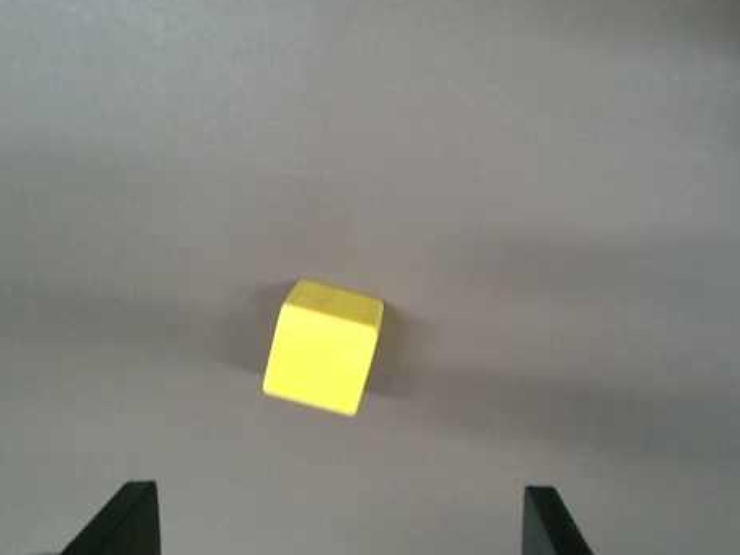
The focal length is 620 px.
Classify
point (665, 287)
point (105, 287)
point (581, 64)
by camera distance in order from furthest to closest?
point (105, 287) > point (665, 287) > point (581, 64)

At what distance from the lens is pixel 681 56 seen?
0.303 m

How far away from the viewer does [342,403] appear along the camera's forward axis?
31.6 cm

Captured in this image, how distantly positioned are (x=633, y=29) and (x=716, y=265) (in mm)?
133

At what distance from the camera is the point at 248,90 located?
32.6 centimetres

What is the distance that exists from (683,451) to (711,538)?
2.53 inches

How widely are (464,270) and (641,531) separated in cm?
20.0

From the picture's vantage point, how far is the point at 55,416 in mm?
387

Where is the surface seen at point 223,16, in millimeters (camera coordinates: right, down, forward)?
(-74, -133, 317)

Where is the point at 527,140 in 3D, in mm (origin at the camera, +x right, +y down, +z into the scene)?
(82, -71, 320)

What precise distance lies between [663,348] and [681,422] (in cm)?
4.8

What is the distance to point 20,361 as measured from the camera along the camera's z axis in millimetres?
379

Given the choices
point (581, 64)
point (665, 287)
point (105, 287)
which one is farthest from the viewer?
point (105, 287)

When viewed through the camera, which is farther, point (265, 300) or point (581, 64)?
point (265, 300)

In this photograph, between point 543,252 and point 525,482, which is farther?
point 525,482

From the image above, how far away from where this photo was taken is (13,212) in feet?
1.163

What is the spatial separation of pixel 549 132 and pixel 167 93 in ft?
0.661

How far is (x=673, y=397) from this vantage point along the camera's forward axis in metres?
0.351

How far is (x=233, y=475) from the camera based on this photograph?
0.388 m

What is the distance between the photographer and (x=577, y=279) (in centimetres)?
33.8

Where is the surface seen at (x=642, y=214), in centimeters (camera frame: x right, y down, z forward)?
(14.5, -3.4, 32.5)

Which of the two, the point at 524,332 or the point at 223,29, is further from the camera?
the point at 524,332

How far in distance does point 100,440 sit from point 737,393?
1.253 feet
